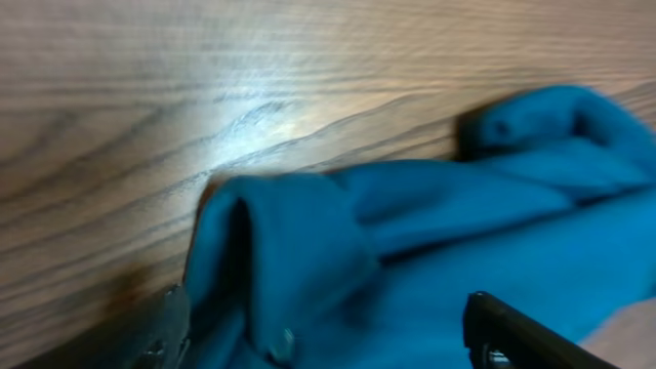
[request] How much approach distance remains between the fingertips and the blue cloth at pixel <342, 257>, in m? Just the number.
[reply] 0.038
